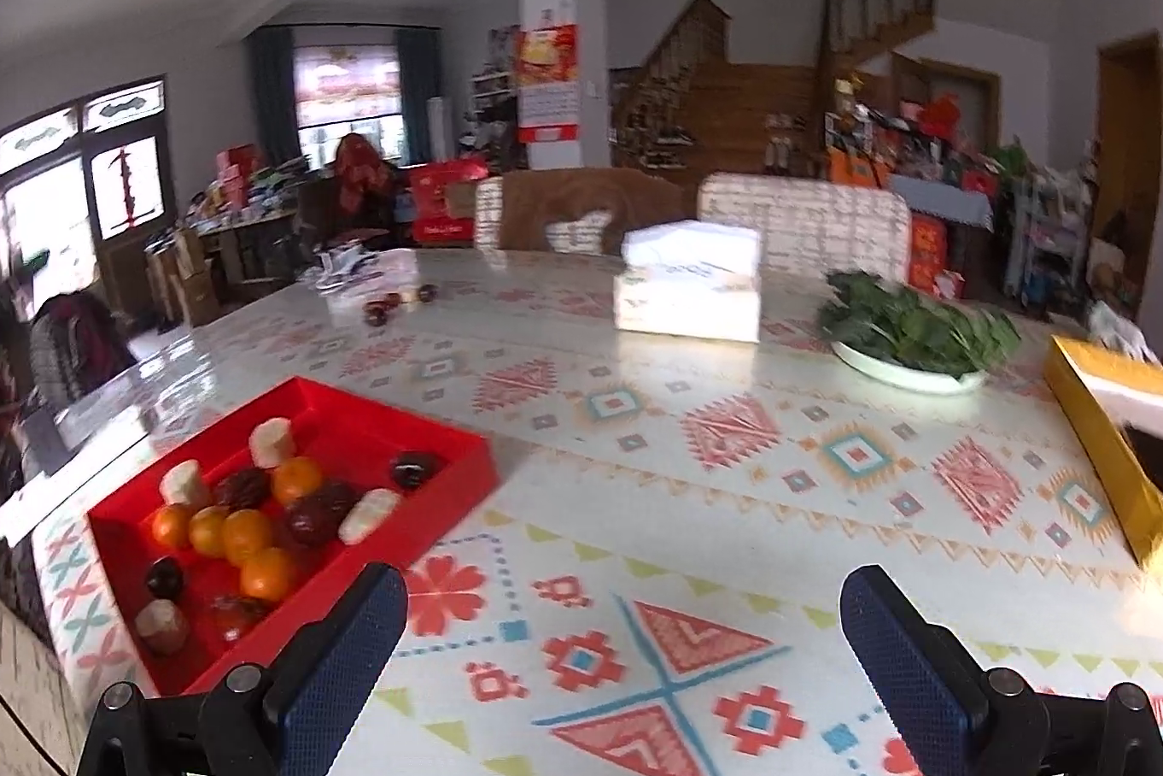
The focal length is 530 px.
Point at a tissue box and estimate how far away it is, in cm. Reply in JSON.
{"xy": [695, 301], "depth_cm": 48.9}
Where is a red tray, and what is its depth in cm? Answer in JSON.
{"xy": [353, 436], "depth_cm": 36.7}
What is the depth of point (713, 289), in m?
0.483
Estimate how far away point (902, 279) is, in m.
0.873
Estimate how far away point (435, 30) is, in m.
5.613
